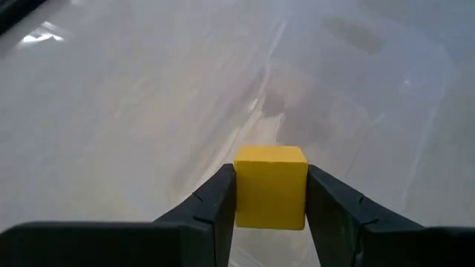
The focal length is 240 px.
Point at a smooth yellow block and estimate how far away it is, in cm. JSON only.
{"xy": [271, 167], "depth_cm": 9.7}
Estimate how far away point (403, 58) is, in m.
0.264
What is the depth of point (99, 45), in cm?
25.0
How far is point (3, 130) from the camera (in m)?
0.209
